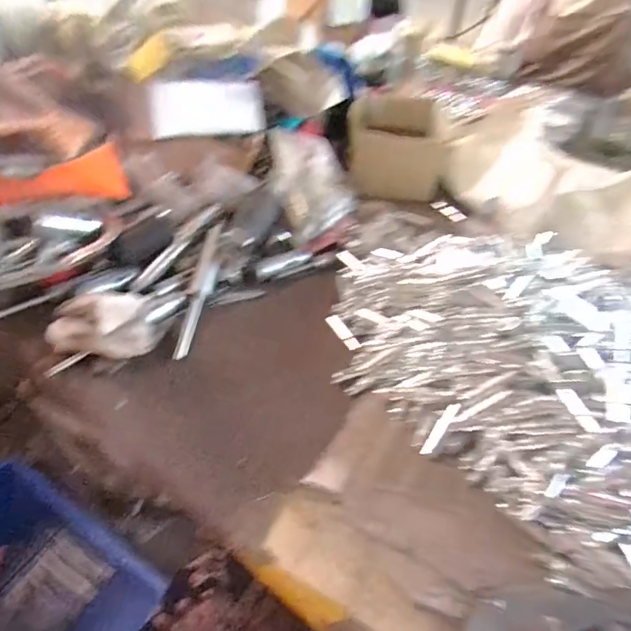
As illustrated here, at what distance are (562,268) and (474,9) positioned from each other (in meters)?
2.48

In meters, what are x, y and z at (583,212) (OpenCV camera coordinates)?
(0.358, -0.138, 0.598)

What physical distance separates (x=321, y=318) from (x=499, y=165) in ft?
1.15

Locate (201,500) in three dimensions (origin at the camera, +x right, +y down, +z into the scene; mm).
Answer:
(-88, 142, 345)

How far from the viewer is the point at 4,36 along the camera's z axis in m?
0.51

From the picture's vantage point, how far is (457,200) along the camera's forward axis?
668mm

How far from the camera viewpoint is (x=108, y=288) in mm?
473

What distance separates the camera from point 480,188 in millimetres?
645

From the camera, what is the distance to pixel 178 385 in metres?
0.42

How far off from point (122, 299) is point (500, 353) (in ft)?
1.13

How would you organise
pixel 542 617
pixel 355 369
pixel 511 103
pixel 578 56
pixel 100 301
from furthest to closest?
pixel 578 56, pixel 511 103, pixel 355 369, pixel 100 301, pixel 542 617

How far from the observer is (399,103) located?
0.70 m

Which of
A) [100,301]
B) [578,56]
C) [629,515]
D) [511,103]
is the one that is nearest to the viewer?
[629,515]

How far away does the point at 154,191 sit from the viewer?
552 millimetres

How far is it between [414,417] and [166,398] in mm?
226

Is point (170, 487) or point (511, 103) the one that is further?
point (511, 103)

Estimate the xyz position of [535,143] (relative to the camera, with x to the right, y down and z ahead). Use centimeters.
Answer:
(28.9, -22.6, 58.6)

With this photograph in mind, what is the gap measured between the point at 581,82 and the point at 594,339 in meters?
1.16

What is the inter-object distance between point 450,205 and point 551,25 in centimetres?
91.1

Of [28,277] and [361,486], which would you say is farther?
[28,277]

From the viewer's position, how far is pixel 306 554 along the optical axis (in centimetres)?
31.6

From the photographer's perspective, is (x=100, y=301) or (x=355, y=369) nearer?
(x=100, y=301)

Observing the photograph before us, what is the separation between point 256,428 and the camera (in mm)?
398
